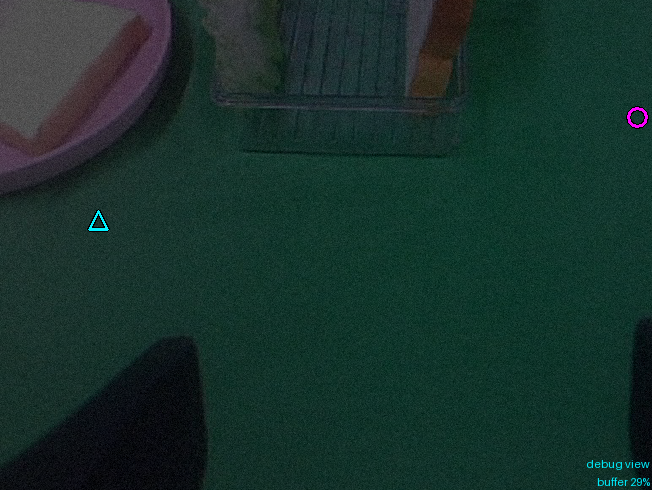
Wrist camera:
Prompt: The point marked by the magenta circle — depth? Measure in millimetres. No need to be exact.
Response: It's about 465 millimetres away.

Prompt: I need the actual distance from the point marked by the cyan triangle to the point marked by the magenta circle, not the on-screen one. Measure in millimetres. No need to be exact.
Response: About 300 millimetres apart.

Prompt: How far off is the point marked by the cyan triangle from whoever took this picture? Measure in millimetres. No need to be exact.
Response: 448 millimetres.

